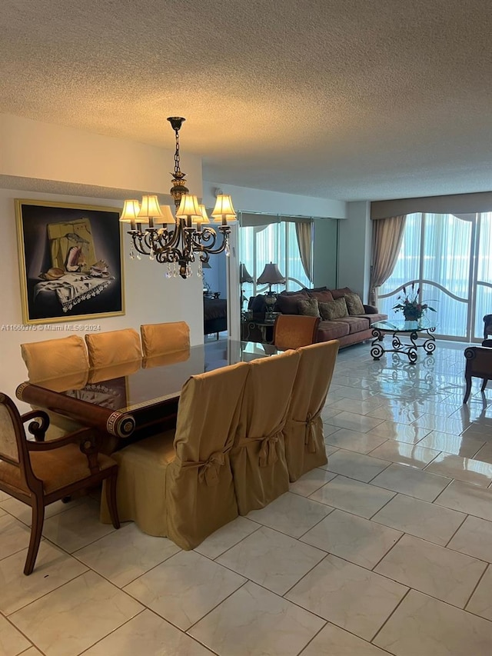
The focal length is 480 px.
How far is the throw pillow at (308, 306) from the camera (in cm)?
775.2
